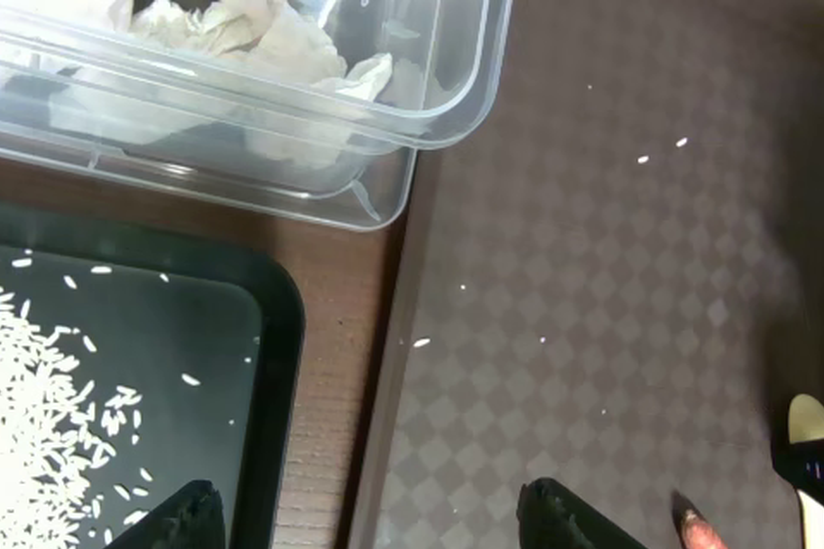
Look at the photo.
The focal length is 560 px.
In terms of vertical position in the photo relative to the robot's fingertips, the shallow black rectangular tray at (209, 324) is further up.
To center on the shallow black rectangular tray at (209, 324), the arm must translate left.
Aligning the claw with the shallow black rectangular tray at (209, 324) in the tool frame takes 6.1 cm to the left and 2.8 cm down.
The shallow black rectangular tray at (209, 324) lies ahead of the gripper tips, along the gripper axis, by 12.1 cm.
